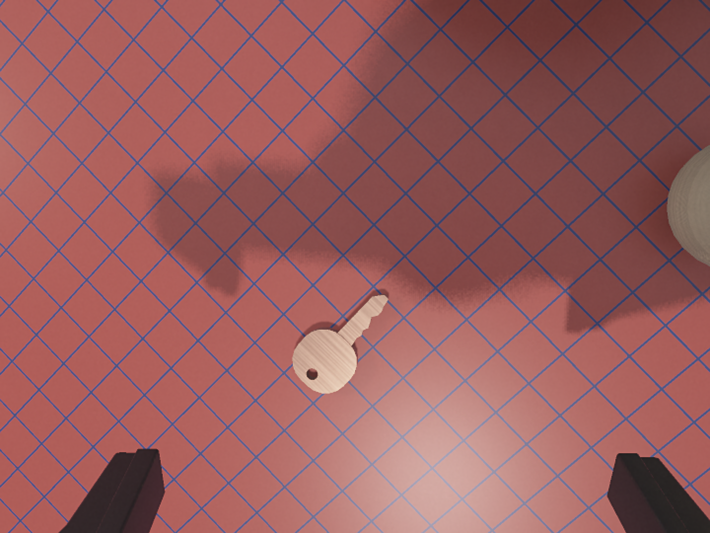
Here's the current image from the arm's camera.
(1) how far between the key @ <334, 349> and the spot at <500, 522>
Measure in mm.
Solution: Approximately 79 millimetres
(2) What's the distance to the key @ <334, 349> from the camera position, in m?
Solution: Approximately 0.193 metres
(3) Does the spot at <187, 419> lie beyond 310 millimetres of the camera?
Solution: No
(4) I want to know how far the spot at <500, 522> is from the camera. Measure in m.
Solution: Approximately 0.195 metres
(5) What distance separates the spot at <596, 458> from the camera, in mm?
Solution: Approximately 188 millimetres
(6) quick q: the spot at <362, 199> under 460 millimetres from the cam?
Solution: Yes
